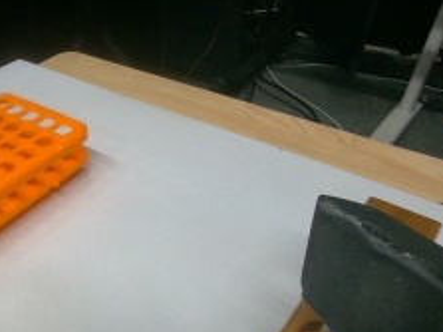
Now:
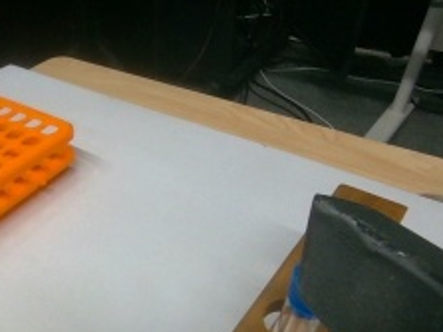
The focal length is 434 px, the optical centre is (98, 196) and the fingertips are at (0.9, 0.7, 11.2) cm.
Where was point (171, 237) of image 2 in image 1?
[188, 244]
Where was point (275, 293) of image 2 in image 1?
[307, 313]
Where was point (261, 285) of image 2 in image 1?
[285, 299]
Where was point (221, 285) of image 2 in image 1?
[240, 295]
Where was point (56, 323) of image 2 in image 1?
[70, 330]
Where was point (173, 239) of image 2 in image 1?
[190, 246]
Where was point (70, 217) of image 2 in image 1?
[84, 221]
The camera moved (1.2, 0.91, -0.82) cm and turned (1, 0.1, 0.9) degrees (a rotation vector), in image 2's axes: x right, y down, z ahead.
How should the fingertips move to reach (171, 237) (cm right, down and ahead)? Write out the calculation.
Same point in image 1: (188, 244)
Lens distortion: small
With the camera's turn undone = (188, 244) rotated by (-1, -0.1, -0.9) degrees = (188, 250)
Shift in x = 188 − 171 = 17 px
Pixels from centre = 188 − 98 = 90 px
Depth = (focal length × move right − pixels from centre × move ahead) / shift = (434 × 1.2 − 90 × (-0.82)) / 17 = (520.8 − (-73.8)) / 17 = 594.6 / 17 = 35.0 cm
Right of the camera = (x − centre x) × depth / focal length = (171 − 98) × 35.0 / 434 = 5.9 cm
Down from the camera = (y − centre y) × depth / focal length = (237 − 196) × 35.0 / 434 = 3.3 cm
Offset = (right, down, depth) − fingertips = (5.9, 3.3, 35.0) − (0.9, 0.7, 11.2) = (5.0, 2.6, 23.8) cm
Between the fingers? no
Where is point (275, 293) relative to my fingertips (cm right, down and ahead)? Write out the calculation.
Same point in image 1: (307, 313)
Lens distortion: small
With the camera's turn undone = (307, 313) rotated by (-1, -0.1, -0.9) degrees = (309, 318)
Shift in x = 309 − 275 = 34 px
Pixels from centre = 309 − 98 = 211 px
Depth = (focal length × move right − pixels from centre × move ahead) / shift = (434 × 1.2 − 211 × (-0.82)) / 34 = (520.8 − (-173.02)) / 34 = 693.82 / 34 = 20.4 cm
Right of the camera = (x − centre x) × depth / focal length = (275 − 98) × 20.4 / 434 = 8.3 cm
Down from the camera = (y − centre y) × depth / focal length = (293 − 196) × 20.4 / 434 = 4.6 cm
Offset = (right, down, depth) − fingertips = (8.3, 4.6, 20.4) − (0.9, 0.7, 11.2) = (7.4, 3.9, 9.2) cm
Between the fingers? no
